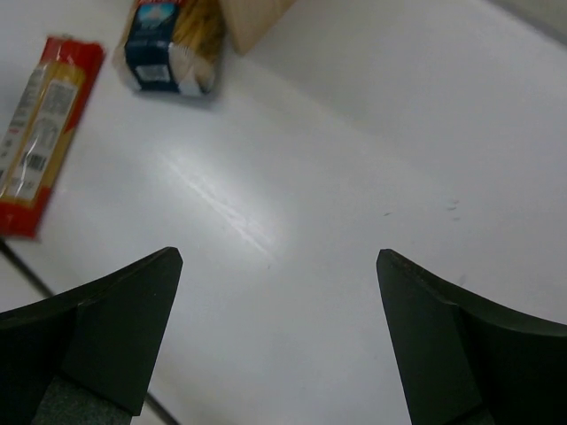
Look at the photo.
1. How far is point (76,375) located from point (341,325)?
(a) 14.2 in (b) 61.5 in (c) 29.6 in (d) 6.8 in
(a)
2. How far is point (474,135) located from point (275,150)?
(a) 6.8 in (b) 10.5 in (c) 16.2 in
(b)
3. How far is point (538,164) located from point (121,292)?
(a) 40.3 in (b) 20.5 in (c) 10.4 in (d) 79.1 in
(b)
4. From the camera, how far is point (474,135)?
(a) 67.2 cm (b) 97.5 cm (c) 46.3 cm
(c)
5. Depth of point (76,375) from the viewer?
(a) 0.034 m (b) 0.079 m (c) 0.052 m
(b)
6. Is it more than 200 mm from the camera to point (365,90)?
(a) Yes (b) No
(a)
